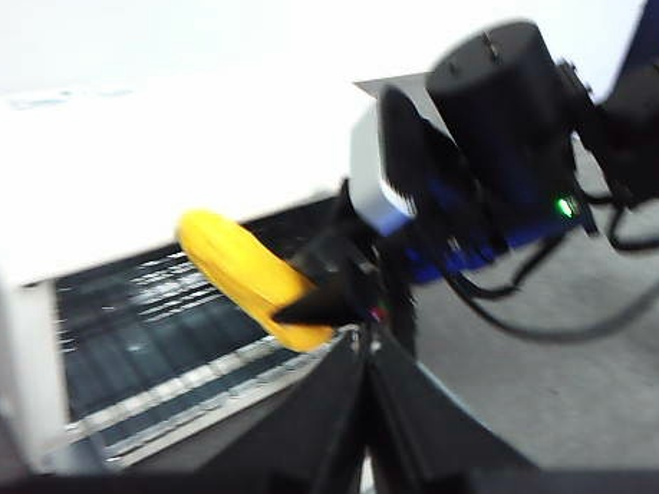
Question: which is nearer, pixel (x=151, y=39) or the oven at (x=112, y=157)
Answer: the oven at (x=112, y=157)

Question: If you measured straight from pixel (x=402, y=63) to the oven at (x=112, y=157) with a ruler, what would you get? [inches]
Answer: 32.8 in

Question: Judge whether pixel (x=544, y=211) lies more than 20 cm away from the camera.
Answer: yes

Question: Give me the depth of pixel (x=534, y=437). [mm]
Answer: 585 mm

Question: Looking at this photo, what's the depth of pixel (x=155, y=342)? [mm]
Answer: 508 mm

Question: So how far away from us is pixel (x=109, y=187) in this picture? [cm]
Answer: 43.0 cm

